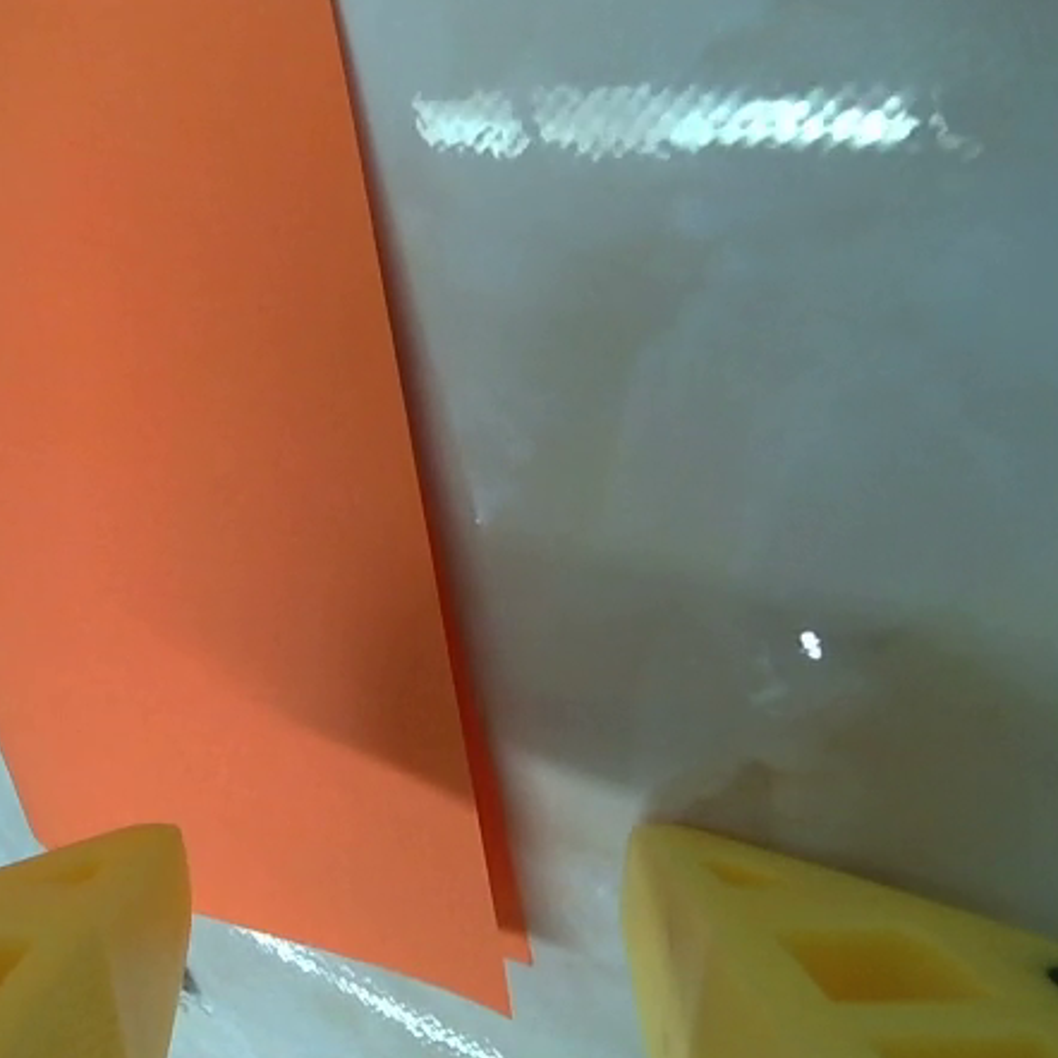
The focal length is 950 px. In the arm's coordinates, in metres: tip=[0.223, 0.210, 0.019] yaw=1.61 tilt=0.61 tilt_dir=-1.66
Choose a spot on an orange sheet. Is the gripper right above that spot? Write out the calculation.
Orange sheet: pixel (70, 154)
Spot straight below the gripper: (463, 811)
Error right in the image: about -0.047 m
Error up in the image: about 0.066 m
Image right, in the arm's axes = (cos(yaw), sin(yaw)) = (cos(1.61), sin(1.61)) = (-0.039, 0.999)
Image up, in the arm's axes = (-sin(yaw), cos(yaw)) = (-0.999, -0.039)
Move = error right * image right + error up * image up = -0.047 * (-0.039, 0.999) + 0.066 * (-0.999, -0.039) = (-0.064, -0.050) m
Goal = tip + move = (0.223, 0.210) + (-0.064, -0.050) = (0.159, 0.160) m
Length of the move = sqrt((-0.064)^2 + (-0.050)^2) = 0.081 m
Lined up (within 0.02 m)? 0.081 >= 0.02, so no
